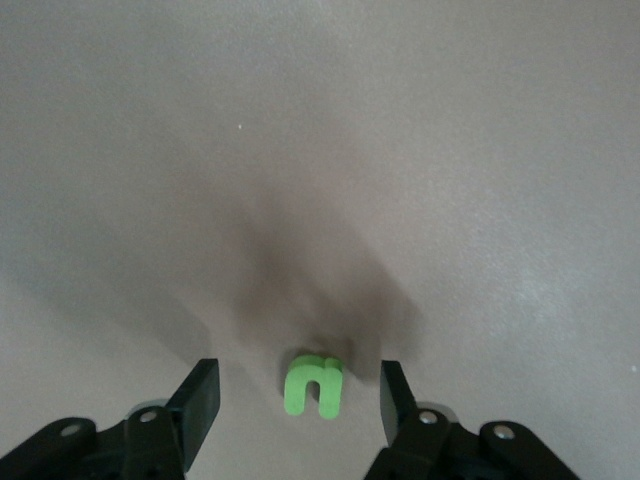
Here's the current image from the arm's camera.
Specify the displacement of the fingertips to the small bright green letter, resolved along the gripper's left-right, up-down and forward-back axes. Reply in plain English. 0.4 cm to the right, 1.4 cm up and 1.0 cm back from the fingertips.
